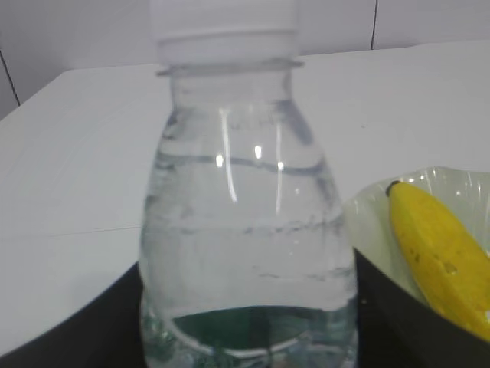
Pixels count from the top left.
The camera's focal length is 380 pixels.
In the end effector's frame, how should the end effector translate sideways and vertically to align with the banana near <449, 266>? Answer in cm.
right: 10.5; down: 4.6
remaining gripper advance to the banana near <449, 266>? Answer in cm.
6.8
